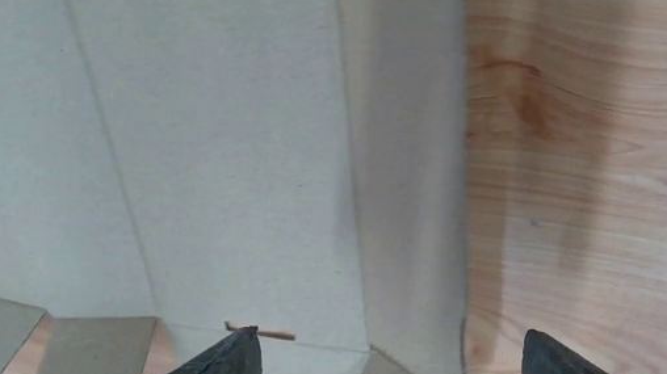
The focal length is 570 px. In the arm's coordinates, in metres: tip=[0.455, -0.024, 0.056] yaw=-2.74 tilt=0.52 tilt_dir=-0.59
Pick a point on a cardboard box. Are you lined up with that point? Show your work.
Cardboard box: pixel (147, 133)
Spot straight below the gripper: (424, 282)
Gap right in the image: about -0.090 m
Gap up in the image: about 0.041 m
Image right, in the arm's axes = (cos(yaw), sin(yaw)) = (cos(-2.74), sin(-2.74)) = (-0.920, -0.391)
Image up, in the arm's axes = (-sin(yaw), cos(yaw)) = (0.391, -0.920)
Move = gap right * image right + gap up * image up = -0.090 * (-0.920, -0.391) + 0.041 * (0.391, -0.920) = (0.099, -0.003) m
New position = tip + move = (0.455, -0.024) + (0.099, -0.003) = (0.554, -0.027) m
Distance to move = sqrt(0.099^2 + (-0.003)^2) = 0.099 m
Lined up (within 0.02 m)? 0.099 >= 0.02, so no
